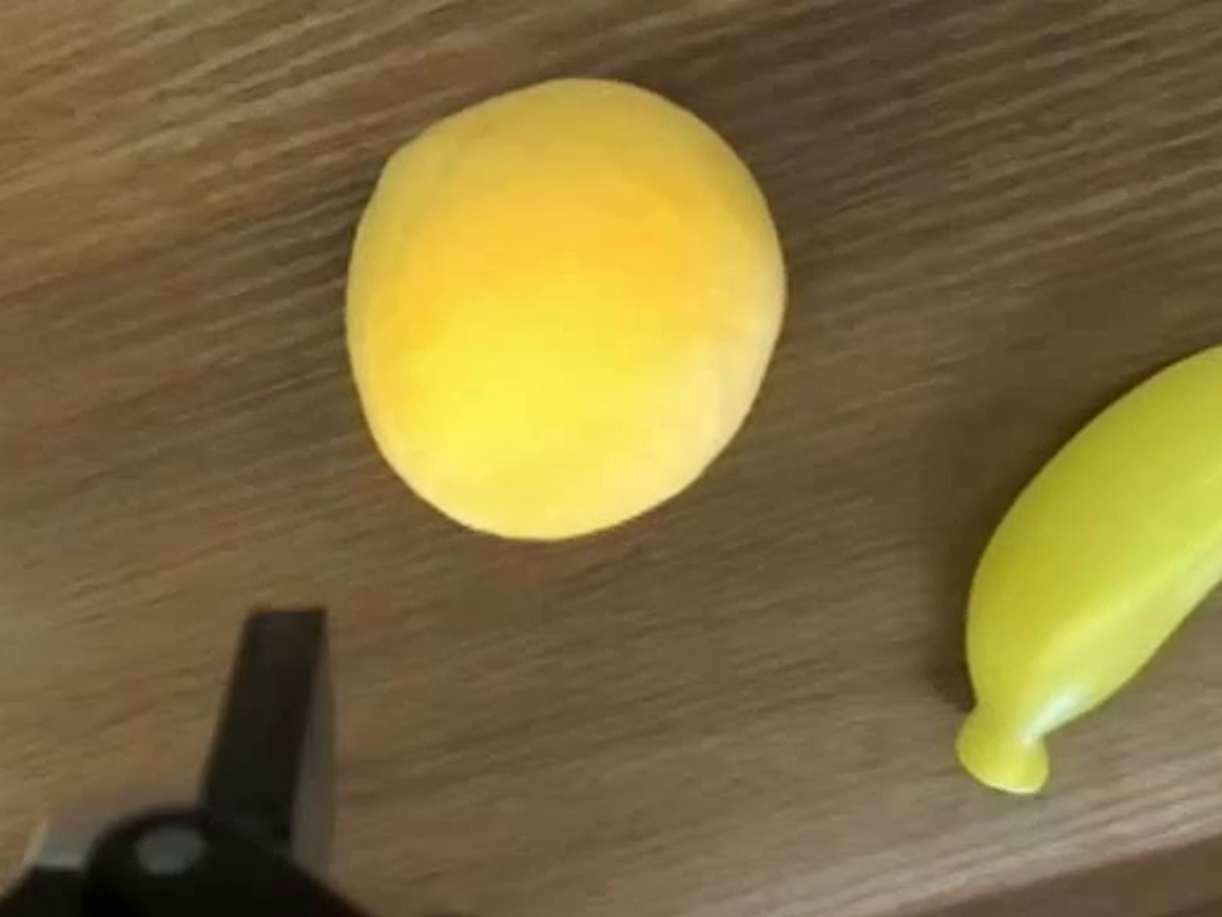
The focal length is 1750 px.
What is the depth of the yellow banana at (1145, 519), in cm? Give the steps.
True size ≈ 3.3 cm
Endpoints: (1073, 440), (1210, 589)
Apparent size = √((1210 - 1073)² + (589 - 440)²) = 202 px
Distance = focal length × true size / apparent size = 1750 × 3.3 / 202 = 28.6 cm
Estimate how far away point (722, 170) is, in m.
0.265
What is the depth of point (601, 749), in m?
0.338
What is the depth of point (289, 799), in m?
0.126
